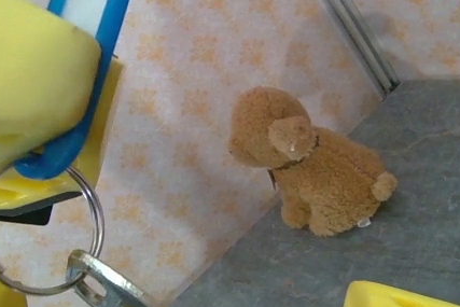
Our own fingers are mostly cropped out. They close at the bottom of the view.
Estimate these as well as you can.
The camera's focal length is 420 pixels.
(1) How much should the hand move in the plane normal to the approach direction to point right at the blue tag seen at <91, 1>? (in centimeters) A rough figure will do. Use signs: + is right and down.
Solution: [-2, -6]
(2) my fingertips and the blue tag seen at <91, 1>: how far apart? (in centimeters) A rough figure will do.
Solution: 7
